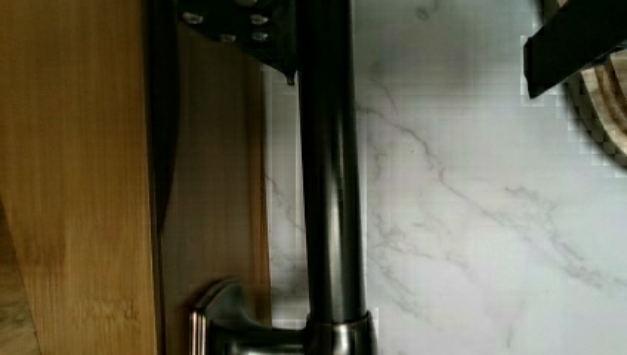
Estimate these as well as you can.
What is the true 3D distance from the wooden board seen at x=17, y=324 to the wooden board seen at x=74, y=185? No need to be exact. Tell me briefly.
Somewhere around 4 centimeters.
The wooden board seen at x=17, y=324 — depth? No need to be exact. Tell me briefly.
Somewhere near 13 centimeters.
